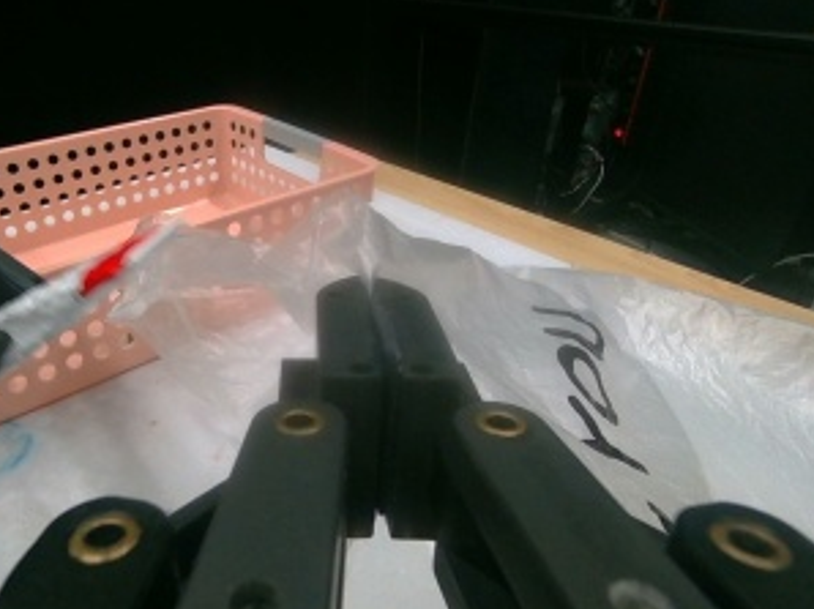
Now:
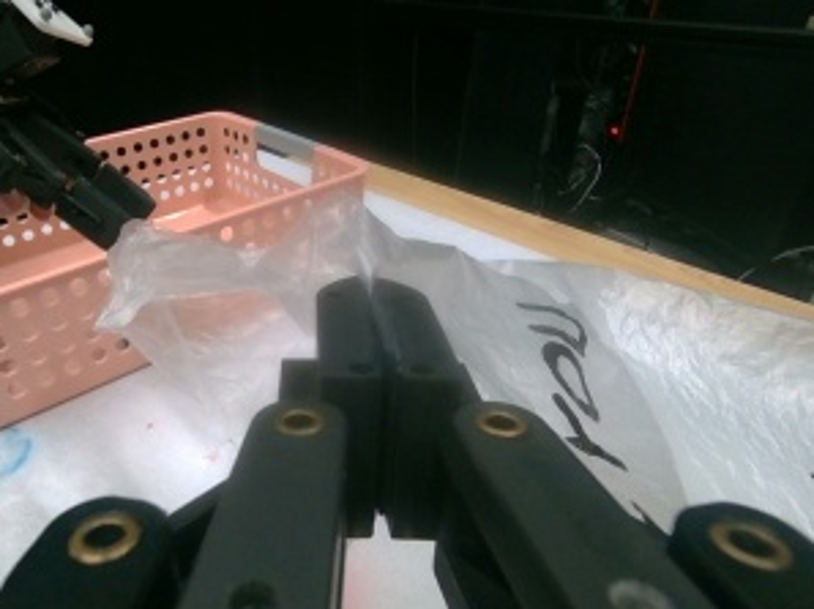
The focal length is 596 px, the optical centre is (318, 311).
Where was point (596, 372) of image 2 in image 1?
[615, 377]
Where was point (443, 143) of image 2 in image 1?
[447, 141]
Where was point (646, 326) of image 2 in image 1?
[667, 334]
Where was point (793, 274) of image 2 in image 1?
[794, 280]
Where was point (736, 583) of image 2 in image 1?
on the gripper
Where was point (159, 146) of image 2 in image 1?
[165, 138]
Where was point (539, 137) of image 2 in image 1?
[543, 138]
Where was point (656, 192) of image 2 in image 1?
[659, 196]
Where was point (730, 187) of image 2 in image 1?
[733, 192]
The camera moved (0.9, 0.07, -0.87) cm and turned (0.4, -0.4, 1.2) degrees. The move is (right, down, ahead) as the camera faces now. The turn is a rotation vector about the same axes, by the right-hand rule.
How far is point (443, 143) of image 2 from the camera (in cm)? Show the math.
In image 1: (447, 141)
Lens distortion: small
Without the rotation = (447, 141) rotated by (-0.4, 0.4, -1.2) degrees = (448, 143)
Disparity in x = 448 - 443 = 5 px, too small to triangulate
Estimated depth ~ 164.6 cm
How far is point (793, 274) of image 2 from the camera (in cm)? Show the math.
In image 1: (794, 280)
Lens distortion: small
Without the rotation = (794, 280) rotated by (-0.4, 0.4, -1.2) degrees = (800, 274)
Disparity in x = 800 - 793 = 7 px, too small to triangulate
Estimated depth ~ 151.1 cm
